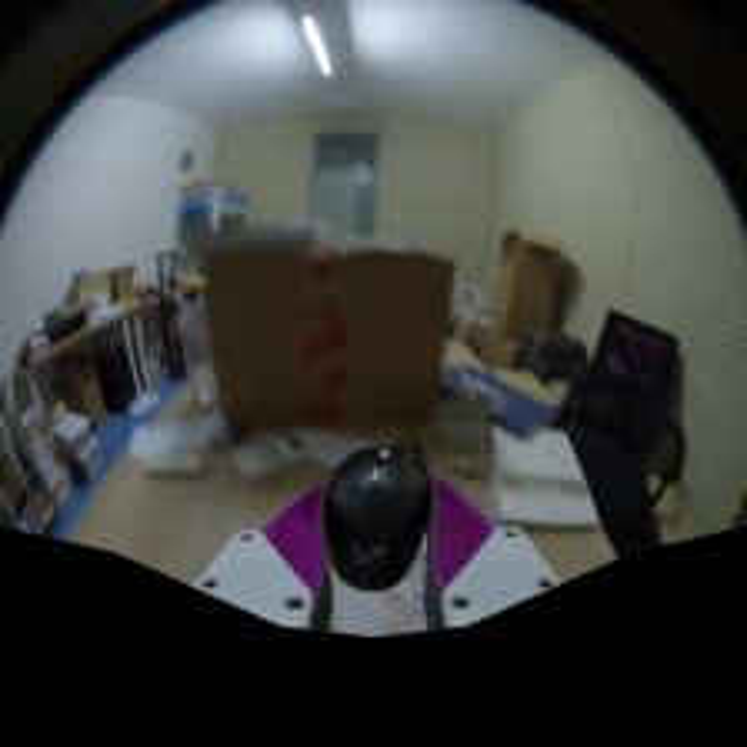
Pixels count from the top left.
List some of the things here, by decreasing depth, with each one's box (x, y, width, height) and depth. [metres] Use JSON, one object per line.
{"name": "large cardboard box", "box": [467, 323, 50, 44], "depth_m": 2.264}
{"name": "tall cardboard box", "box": [490, 230, 74, 110], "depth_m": 1.782}
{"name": "black bag", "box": [517, 327, 70, 60], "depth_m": 1.549}
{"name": "large cardboard box", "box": [193, 230, 261, 197], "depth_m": 0.457}
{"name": "white book", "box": [490, 427, 110, 100], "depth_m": 0.392}

